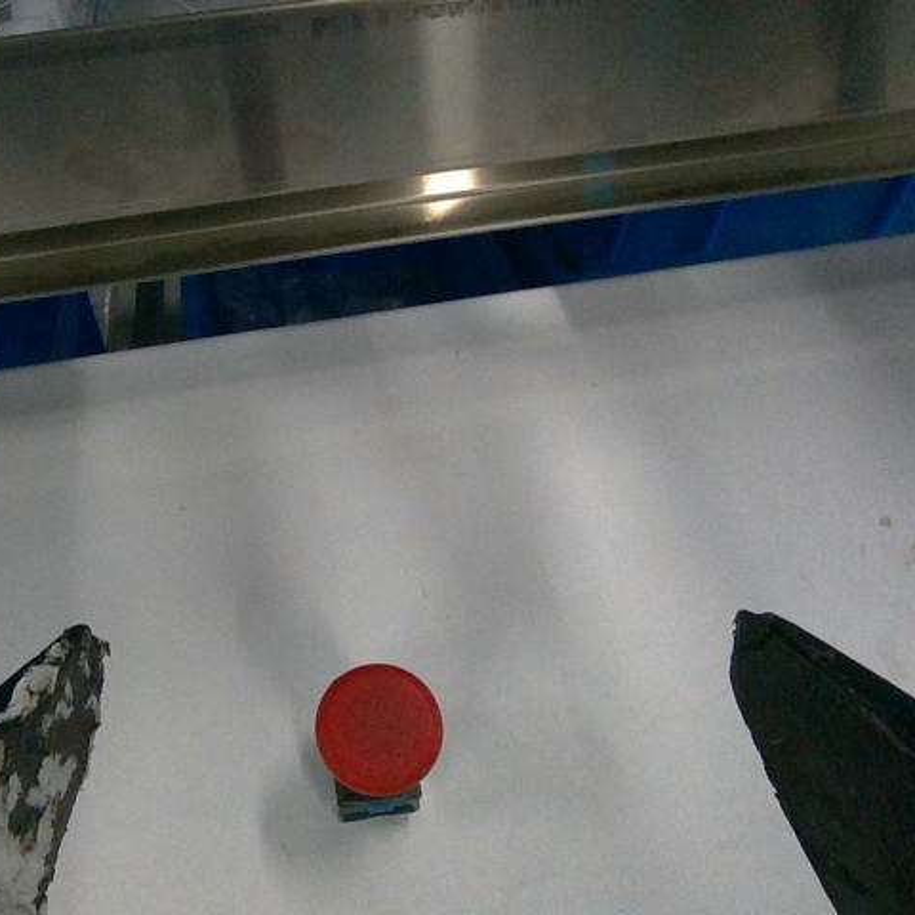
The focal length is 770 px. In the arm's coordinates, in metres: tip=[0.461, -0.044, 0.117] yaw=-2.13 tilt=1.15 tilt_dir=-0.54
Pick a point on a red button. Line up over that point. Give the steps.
Red button: pixel (378, 732)
Going straight down, the gripper lands at: (412, 874)
Gap right in the image ≈ -0.009 m
Gap up in the image ≈ 0.028 m
Image right, in the arm's axes = (cos(yaw), sin(yaw)) = (cos(-2.13), sin(-2.13)) = (-0.531, -0.848)
Image up, in the arm's axes = (-sin(yaw), cos(yaw)) = (0.848, -0.531)
Move = gap right · image right + gap up · image up = -0.009 · (-0.531, -0.848) + 0.028 · (0.848, -0.531) = (0.029, -0.007) m
Goal = tip + move = (0.461, -0.044) + (0.029, -0.007) = (0.490, -0.051) m
Distance to move = √(0.029² + (-0.007)²) = 0.030 m
Already lined up (within 0.02 m)? 0.030 ≥ 0.02, so no
